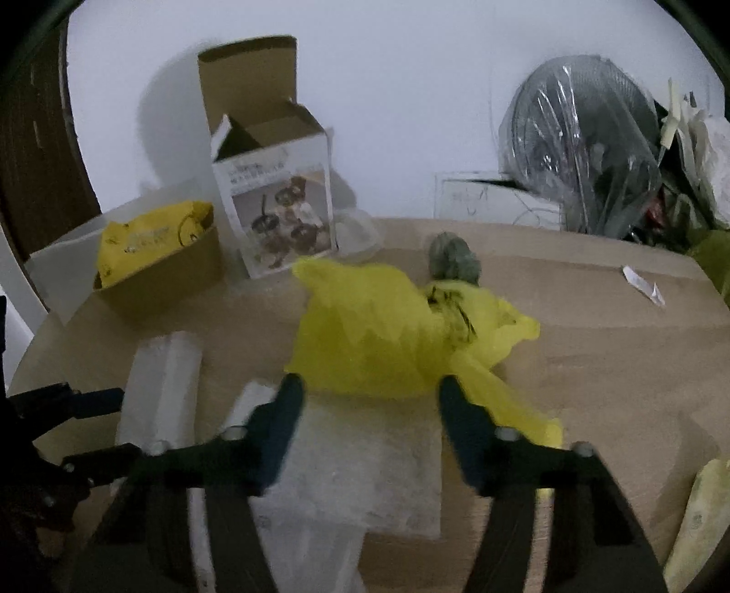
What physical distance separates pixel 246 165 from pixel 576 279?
31.5 cm

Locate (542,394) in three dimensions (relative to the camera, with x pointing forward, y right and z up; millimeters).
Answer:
(148, 111, -58)

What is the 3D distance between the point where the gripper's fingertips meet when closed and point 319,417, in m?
0.048

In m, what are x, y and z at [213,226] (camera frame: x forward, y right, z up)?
(0.250, -0.162, 0.081)

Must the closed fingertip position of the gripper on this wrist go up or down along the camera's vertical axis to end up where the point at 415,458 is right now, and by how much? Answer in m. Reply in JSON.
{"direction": "down", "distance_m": 0.045}

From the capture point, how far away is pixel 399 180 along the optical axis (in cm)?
52.7

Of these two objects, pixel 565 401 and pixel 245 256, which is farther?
pixel 245 256

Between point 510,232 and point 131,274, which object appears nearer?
point 131,274

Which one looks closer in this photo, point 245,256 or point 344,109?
point 245,256

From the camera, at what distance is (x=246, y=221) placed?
215mm

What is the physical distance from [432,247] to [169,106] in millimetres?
544

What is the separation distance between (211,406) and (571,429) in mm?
232

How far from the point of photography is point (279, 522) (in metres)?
0.106

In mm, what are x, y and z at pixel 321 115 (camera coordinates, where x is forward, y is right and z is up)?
(411, -85, 338)

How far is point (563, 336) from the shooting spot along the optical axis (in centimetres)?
17.8

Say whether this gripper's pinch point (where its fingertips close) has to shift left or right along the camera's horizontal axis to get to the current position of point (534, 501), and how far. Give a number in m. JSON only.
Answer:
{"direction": "right", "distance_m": 0.039}

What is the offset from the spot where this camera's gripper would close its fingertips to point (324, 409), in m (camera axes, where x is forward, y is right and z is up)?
(0.026, -0.028, -0.025)

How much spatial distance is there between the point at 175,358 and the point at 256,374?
81 millimetres

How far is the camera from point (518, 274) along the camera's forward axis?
0.234 meters

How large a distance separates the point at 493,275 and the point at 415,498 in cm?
19.4

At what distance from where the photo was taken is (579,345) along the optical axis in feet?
0.556

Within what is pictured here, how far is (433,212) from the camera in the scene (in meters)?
0.583

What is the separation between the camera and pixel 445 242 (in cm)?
21.8

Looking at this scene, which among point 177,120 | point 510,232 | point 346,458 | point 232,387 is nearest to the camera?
point 346,458

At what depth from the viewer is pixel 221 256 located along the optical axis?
0.274 metres

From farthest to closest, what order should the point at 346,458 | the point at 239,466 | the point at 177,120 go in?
the point at 177,120, the point at 346,458, the point at 239,466

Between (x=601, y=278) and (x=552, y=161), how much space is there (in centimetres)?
31.4
